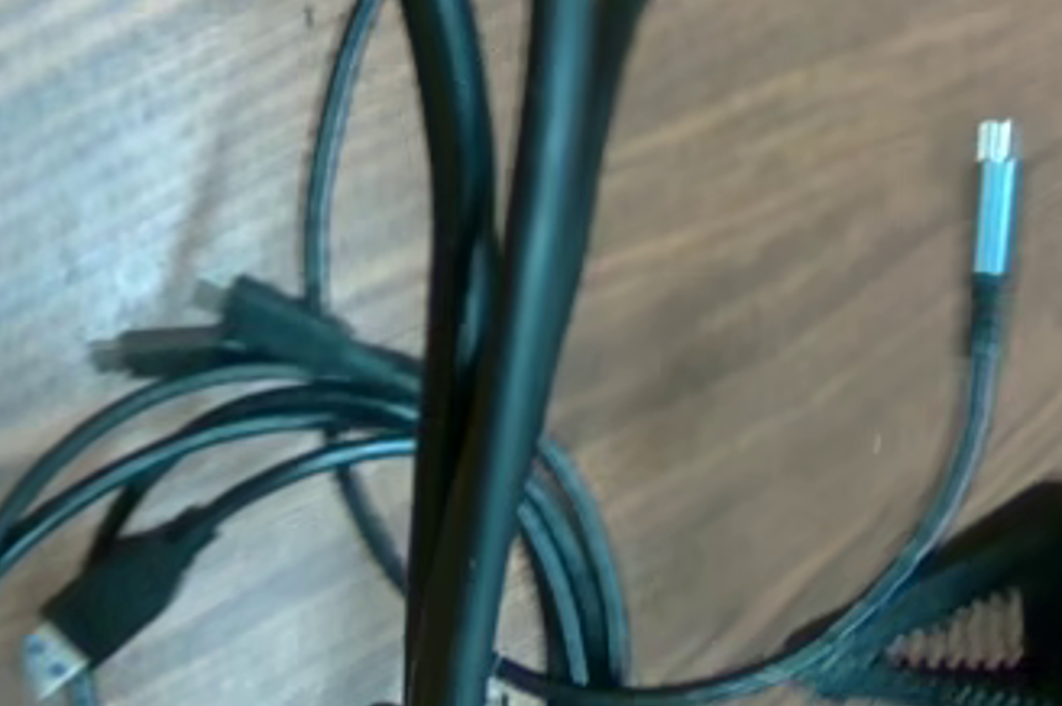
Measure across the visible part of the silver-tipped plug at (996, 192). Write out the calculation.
Actual size ≈ 6.6 cm
Edge pixels: (994, 276), (999, 121)
Size in the image = √((999 - 994)² + (276 - 121)²) = 155 px
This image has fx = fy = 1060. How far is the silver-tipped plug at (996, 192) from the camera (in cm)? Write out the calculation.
Depth = focal length × actual size / size in the image = 1060 × 6.6 / 155 = 45.1 cm
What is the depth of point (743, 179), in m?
0.383
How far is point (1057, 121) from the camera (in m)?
0.448
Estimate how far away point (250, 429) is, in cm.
30.7
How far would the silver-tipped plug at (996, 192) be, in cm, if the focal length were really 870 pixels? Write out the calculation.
Depth = focal length × actual size / size in the image = 870 × 6.6 / 155 = 37.0 cm
